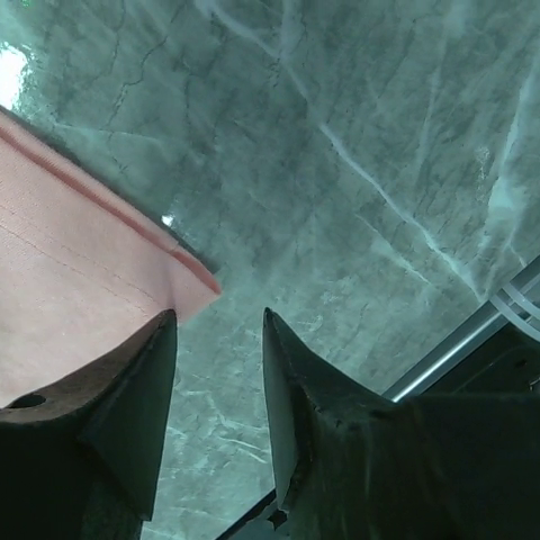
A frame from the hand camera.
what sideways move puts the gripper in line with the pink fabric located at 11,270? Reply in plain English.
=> The TCP must translate sideways to align with the pink fabric located at 11,270, by 6.6 centimetres to the left.
